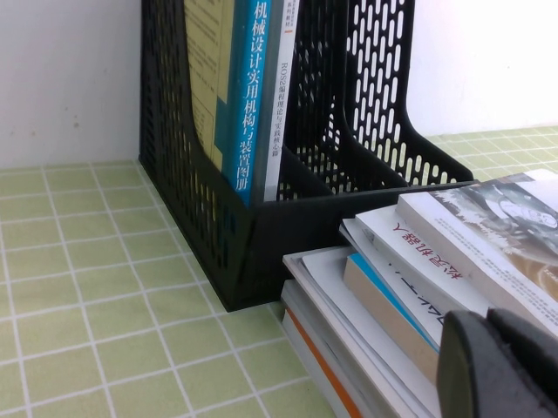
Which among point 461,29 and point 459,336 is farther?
point 461,29

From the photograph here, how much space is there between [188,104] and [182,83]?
20mm

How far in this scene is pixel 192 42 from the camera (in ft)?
1.42

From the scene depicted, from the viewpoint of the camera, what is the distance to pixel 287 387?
1.314 feet

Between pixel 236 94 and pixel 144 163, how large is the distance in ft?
0.88

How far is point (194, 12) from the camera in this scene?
16.50 inches

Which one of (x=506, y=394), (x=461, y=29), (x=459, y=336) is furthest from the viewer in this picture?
(x=461, y=29)

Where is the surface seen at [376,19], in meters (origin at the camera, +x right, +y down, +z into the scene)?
(0.108, -0.219, 0.599)

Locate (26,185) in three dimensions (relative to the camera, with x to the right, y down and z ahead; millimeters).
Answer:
(-259, -30, 548)

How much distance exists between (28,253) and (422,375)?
0.34 meters

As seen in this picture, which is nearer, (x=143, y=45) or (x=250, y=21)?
(x=250, y=21)

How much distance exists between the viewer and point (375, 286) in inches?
15.20

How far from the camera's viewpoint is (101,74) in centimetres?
55.5

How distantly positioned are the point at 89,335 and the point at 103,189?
20.8 cm

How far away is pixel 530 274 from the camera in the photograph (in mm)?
373

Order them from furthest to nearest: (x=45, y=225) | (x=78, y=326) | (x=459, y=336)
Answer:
(x=45, y=225), (x=78, y=326), (x=459, y=336)

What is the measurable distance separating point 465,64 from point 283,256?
0.55 metres

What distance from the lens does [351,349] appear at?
0.36 metres

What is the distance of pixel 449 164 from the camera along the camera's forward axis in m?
0.55

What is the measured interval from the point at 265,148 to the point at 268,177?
0.03 meters

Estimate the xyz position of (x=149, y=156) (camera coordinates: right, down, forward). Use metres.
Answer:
(-0.146, -0.066, 0.597)

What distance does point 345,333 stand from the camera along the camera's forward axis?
0.38m

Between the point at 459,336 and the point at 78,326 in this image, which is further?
the point at 78,326
